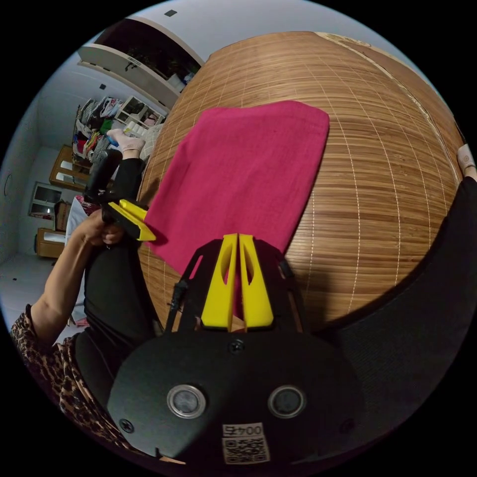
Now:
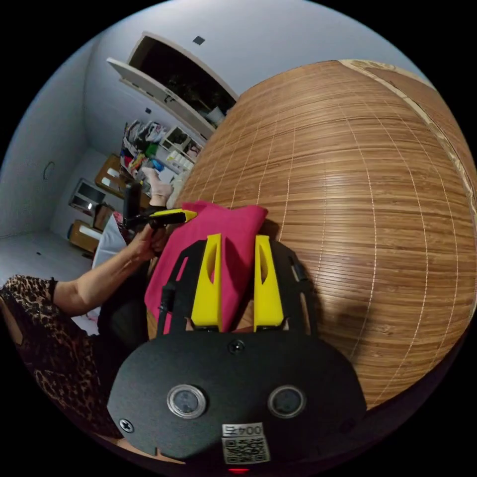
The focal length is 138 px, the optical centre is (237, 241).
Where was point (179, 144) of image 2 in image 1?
[136, 114]
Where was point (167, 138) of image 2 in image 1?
[123, 110]
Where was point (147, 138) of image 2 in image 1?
[101, 114]
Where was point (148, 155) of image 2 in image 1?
[103, 132]
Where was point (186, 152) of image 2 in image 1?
[143, 121]
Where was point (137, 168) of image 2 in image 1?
[92, 148]
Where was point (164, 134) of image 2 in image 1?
[120, 106]
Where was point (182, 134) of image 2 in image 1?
[138, 104]
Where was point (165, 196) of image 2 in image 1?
[137, 148]
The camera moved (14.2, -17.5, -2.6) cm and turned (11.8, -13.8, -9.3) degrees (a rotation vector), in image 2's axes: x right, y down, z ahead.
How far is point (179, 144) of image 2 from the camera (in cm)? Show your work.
In image 1: (136, 114)
Lens distortion: too large to triangulate
Depth: about 214.3 cm
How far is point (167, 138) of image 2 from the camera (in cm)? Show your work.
In image 1: (123, 110)
Lens distortion: too large to triangulate
Depth: about 195.9 cm
